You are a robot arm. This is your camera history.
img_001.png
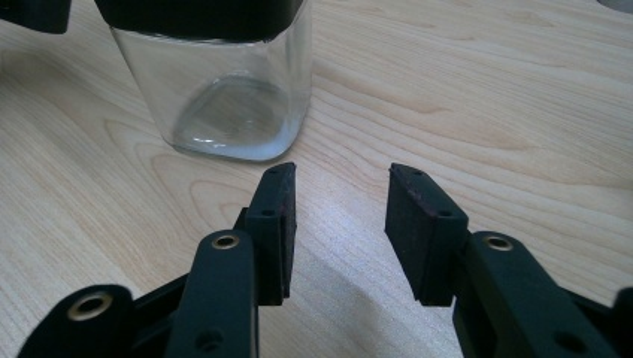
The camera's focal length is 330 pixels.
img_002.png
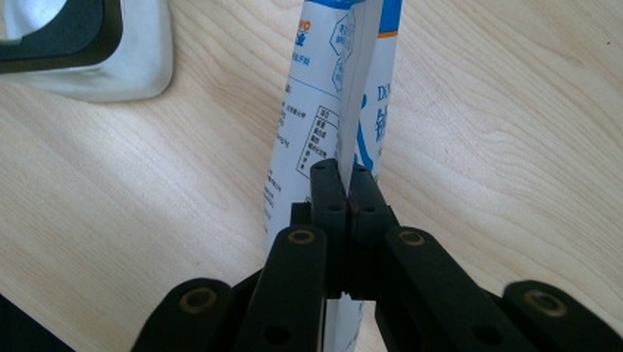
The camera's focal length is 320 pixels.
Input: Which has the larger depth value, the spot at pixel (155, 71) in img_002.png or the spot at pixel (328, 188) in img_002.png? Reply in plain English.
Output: The spot at pixel (155, 71) in img_002.png, it's more distant.
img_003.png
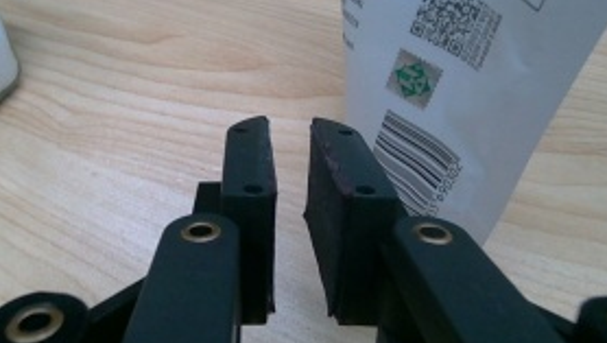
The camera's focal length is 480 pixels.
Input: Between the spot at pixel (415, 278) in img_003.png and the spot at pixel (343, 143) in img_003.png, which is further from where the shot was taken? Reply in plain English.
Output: The spot at pixel (343, 143) in img_003.png is further away.
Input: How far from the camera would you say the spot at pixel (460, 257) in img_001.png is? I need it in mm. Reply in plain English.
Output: Looks like 73mm.
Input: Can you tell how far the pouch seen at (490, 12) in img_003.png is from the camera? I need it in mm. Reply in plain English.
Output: The depth is 108mm.
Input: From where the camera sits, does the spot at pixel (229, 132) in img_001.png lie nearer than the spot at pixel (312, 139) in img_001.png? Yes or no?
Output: Yes.
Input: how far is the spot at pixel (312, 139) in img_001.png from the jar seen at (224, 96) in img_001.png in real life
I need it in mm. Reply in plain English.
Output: Looks like 56mm.
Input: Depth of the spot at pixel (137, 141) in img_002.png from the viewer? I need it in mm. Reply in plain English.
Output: Estimated at 200mm.
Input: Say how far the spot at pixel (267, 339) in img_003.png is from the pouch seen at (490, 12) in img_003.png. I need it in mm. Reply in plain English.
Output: About 102mm.
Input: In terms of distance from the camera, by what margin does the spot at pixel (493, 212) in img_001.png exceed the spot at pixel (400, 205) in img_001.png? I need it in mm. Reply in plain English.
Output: About 53mm.
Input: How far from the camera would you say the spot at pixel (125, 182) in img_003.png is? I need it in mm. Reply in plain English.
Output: 166mm.
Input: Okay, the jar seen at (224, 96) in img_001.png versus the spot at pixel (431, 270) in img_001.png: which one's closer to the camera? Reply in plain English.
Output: The spot at pixel (431, 270) in img_001.png is nearer the lens.
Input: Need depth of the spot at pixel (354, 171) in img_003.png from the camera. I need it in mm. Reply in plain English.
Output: That's 87mm.
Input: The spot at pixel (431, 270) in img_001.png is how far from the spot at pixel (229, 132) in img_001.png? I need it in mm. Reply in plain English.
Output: That's roughly 110mm.
